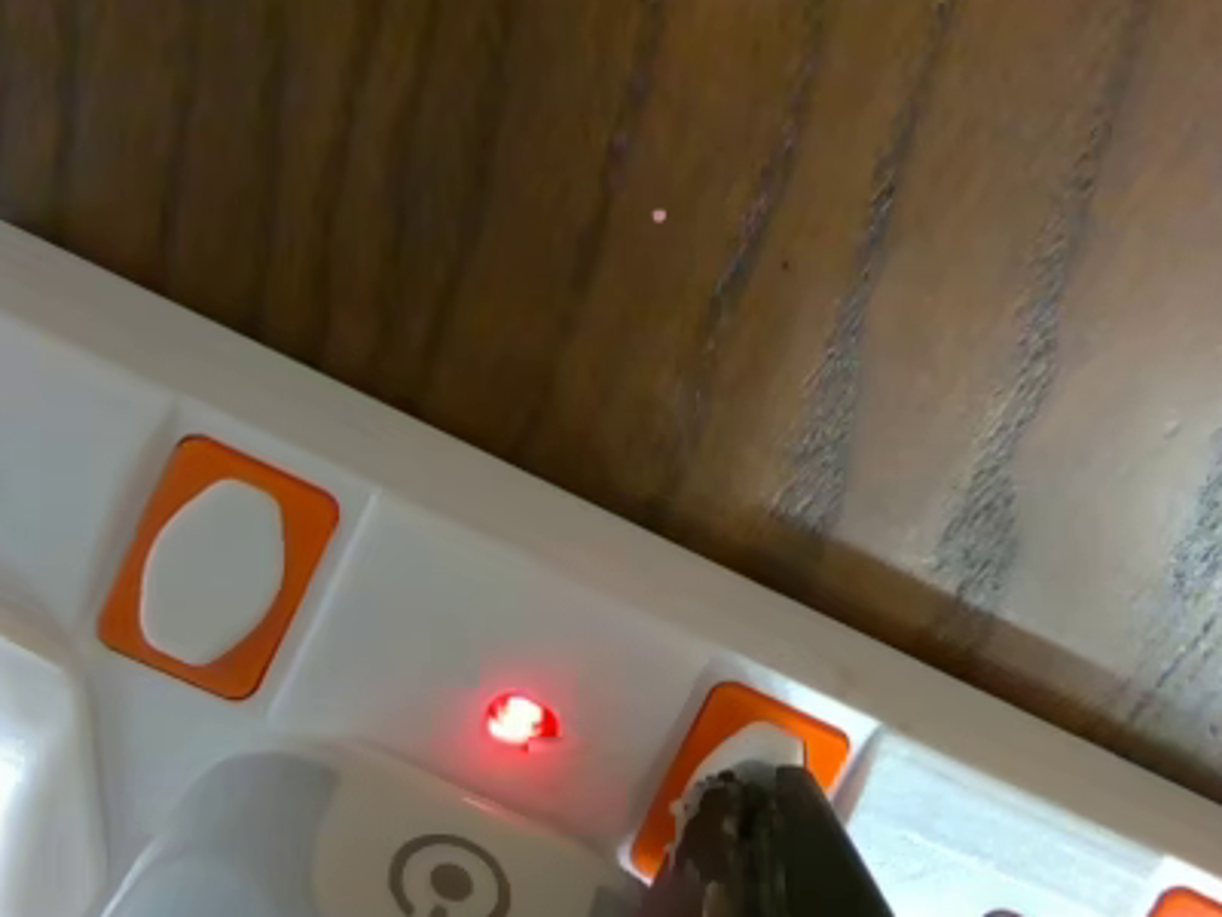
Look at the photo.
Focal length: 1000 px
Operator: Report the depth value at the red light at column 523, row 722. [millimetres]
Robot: It's 94 mm away.
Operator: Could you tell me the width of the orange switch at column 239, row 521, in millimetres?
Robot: 15 mm wide.
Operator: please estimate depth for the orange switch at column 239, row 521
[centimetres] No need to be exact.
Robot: It's 9 cm away.
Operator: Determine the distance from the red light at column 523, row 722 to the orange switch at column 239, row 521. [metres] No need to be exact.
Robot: Roughly 0.03 m.
